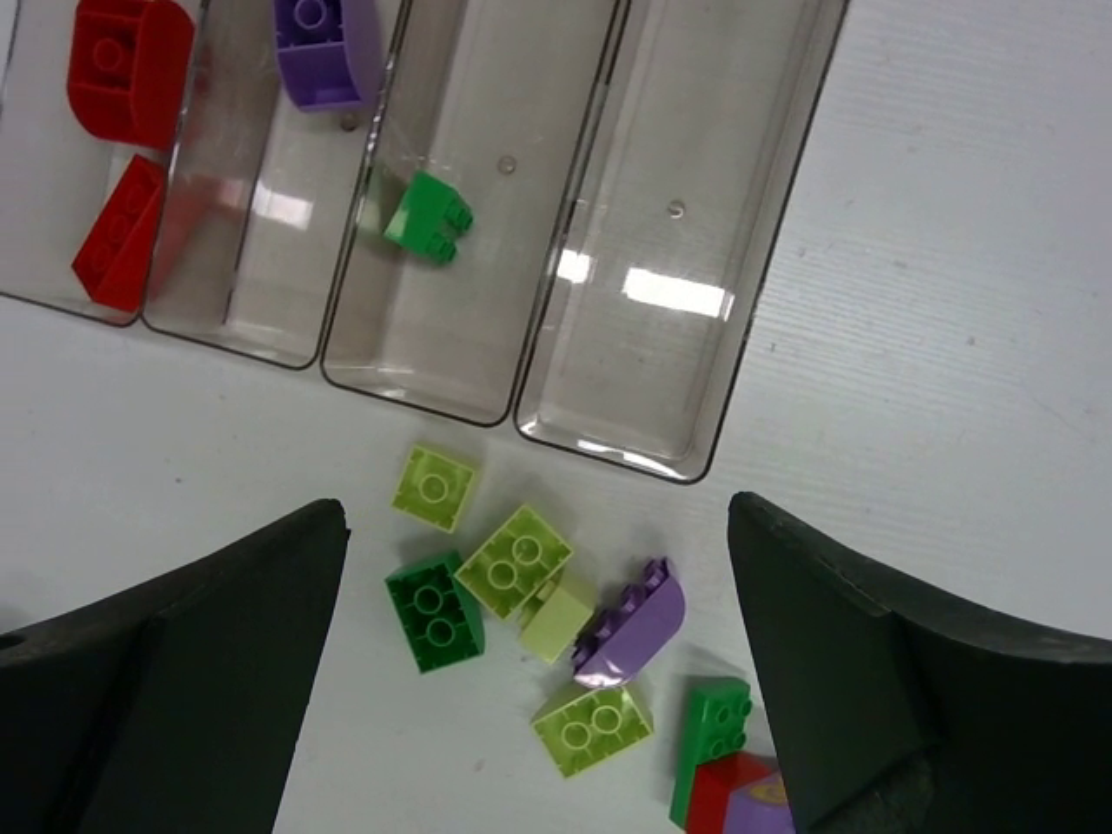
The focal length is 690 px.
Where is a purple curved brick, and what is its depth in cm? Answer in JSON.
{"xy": [628, 635], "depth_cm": 29.5}
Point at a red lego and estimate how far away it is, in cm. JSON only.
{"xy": [113, 259], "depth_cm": 30.8}
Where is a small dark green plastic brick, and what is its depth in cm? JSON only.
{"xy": [720, 704], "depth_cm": 30.3}
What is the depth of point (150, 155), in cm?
32.9
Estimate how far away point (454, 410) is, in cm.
32.8
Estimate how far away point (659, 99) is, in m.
0.309
